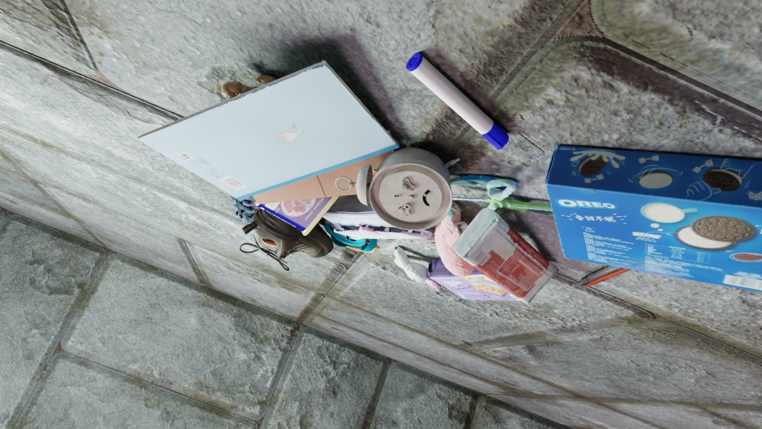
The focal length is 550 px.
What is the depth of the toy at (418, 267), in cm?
108.2
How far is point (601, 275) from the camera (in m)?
0.818
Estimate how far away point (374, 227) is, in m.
0.843
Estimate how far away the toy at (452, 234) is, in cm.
81.4
